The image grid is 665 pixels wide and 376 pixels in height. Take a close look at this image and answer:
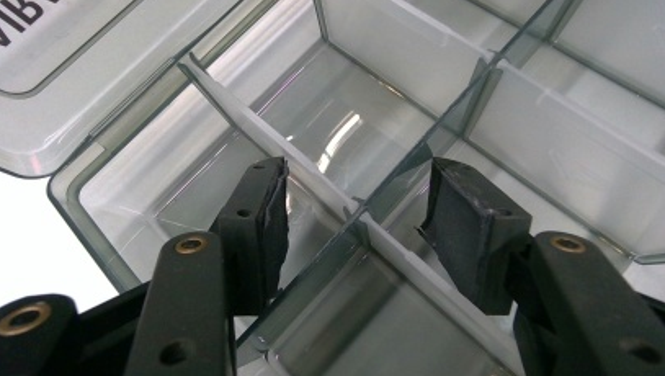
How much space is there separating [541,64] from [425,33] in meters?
0.058

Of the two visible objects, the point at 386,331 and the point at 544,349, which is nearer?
the point at 544,349

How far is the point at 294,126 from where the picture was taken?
131 millimetres

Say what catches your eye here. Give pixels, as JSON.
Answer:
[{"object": "white divider", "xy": [267, 138]}]

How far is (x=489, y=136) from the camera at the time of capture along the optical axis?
107 millimetres

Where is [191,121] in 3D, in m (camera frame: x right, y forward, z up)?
(-0.054, 0.137, 0.026)

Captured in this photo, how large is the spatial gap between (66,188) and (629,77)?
0.559 ft

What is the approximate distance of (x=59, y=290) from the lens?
127mm

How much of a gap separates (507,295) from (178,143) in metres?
0.120

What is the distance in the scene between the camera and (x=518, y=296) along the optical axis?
6.6 centimetres

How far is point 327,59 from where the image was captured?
5.38 inches

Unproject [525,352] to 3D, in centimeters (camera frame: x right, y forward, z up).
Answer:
(3.4, 6.3, -2.9)

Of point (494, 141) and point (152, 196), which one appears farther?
point (152, 196)

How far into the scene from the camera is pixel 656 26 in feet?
0.319

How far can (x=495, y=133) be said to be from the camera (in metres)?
0.103

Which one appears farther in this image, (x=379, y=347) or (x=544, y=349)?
(x=379, y=347)

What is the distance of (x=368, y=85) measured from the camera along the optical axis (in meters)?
0.131

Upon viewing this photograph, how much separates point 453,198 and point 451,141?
37 mm
